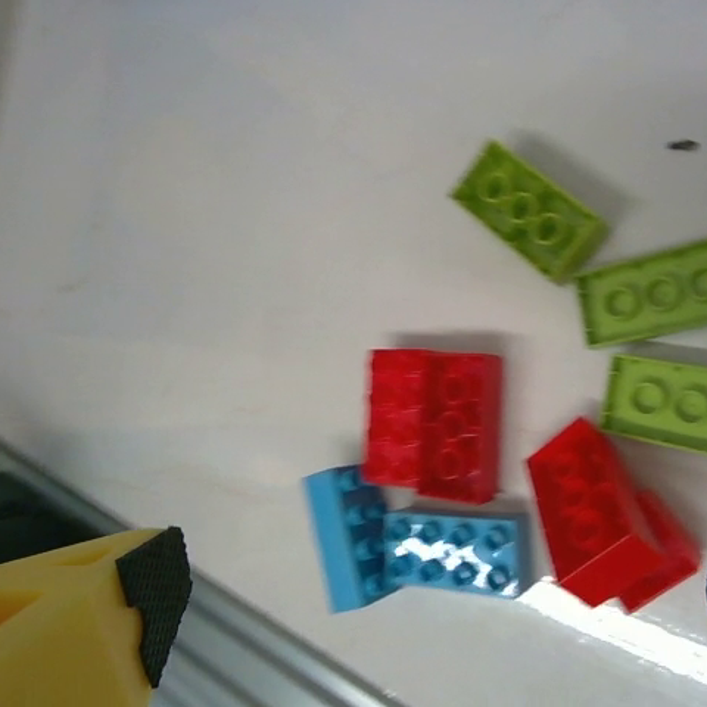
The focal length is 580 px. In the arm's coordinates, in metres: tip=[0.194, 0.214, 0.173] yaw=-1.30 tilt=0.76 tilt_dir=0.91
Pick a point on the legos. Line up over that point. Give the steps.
Legos: pixel (432, 424)
Spot straight below the gripper: (620, 487)
Error right in the image: about -0.086 m
Error up in the image: about 0.021 m
Image right, in the arm's axes = (cos(yaw), sin(yaw)) = (cos(-1.30), sin(-1.30)) = (0.267, -0.964)
Image up, in the arm's axes = (-sin(yaw), cos(yaw)) = (0.964, 0.267)
Move = error right * image right + error up * image up = -0.086 * (0.267, -0.964) + 0.021 * (0.964, 0.267) = (-0.003, 0.089) m
New position = tip + move = (0.194, 0.214) + (-0.003, 0.089) = (0.191, 0.303) m
Length of the move = sqrt((-0.003)^2 + 0.089^2) = 0.089 m
Lined up before moving (within 0.02 m)? 0.089 >= 0.02, so no
